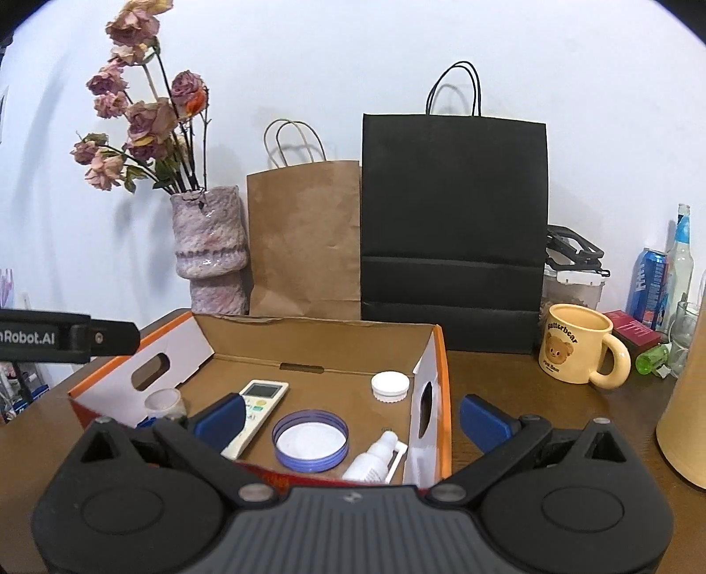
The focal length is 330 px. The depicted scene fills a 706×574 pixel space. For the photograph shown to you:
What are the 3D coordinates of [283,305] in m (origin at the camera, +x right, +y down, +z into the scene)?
(-0.118, -0.021, 0.538)

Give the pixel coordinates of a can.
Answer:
(649, 292)

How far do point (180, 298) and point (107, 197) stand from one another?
0.37 meters

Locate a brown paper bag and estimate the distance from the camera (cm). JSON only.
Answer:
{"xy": [305, 239], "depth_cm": 49.6}

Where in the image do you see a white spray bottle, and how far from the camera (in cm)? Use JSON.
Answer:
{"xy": [375, 459], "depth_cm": 23.1}

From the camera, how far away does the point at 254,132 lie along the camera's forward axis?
1.683 feet

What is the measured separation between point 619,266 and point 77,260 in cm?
138.8

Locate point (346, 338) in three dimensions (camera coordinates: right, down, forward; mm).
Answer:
(-9, 24, 386)

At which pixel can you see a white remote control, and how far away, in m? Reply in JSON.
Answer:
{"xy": [258, 413], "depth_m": 0.294}

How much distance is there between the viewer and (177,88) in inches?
12.43

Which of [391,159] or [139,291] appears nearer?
[391,159]

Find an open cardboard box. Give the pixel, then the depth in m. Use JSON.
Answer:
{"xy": [318, 336], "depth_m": 0.393}

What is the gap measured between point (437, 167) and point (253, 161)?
0.34 metres

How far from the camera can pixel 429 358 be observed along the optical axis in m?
0.33

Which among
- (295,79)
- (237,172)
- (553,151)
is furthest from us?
(237,172)

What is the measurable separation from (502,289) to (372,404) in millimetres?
234

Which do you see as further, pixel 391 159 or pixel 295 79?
pixel 295 79

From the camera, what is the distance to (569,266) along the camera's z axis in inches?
14.73

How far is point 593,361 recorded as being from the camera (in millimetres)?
327

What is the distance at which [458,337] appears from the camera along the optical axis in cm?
44.5

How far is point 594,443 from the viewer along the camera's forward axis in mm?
68

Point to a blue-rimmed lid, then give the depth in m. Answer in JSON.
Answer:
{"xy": [310, 439], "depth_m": 0.278}

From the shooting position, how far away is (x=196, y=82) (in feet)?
1.05
